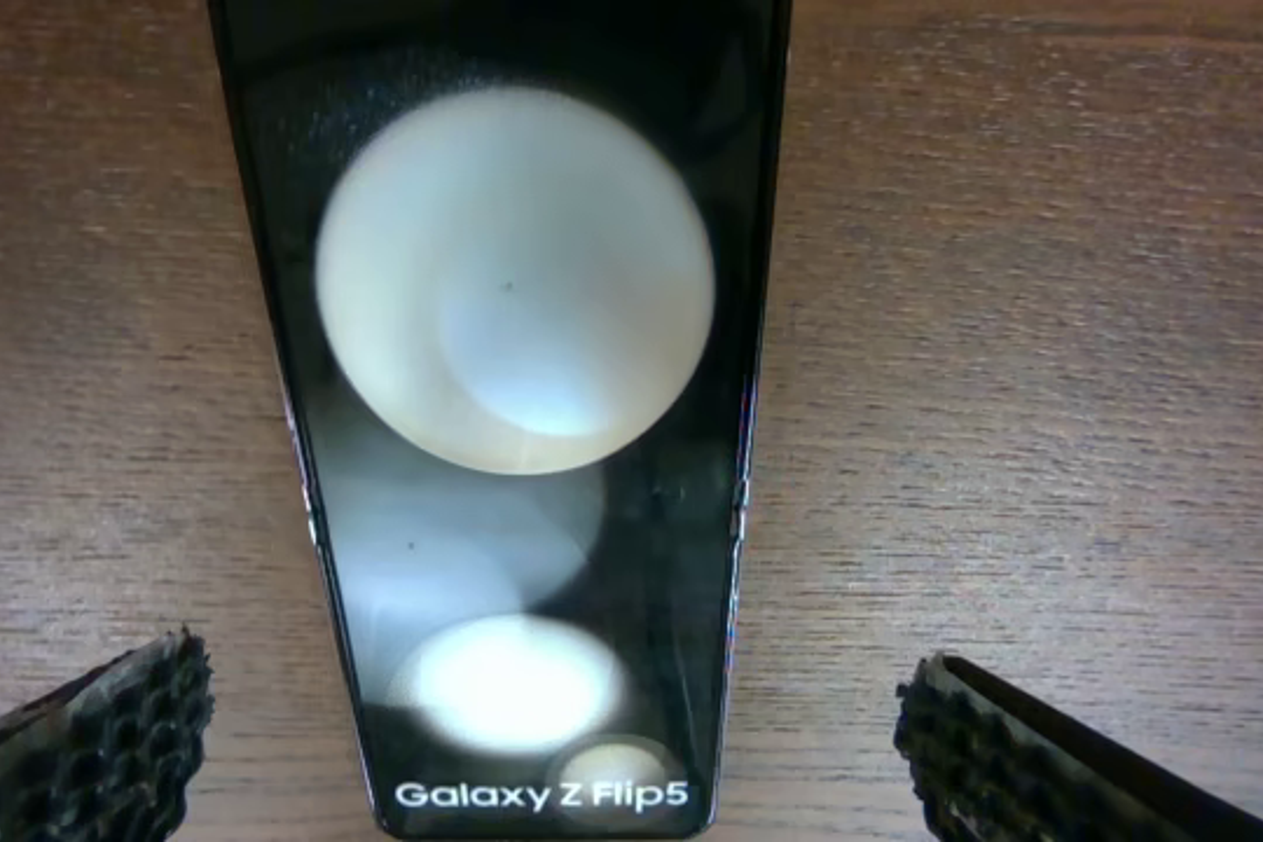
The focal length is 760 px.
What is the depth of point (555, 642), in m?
0.136
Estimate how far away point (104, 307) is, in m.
0.118
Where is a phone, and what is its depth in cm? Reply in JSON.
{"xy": [532, 585], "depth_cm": 13.1}
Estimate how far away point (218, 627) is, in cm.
14.5
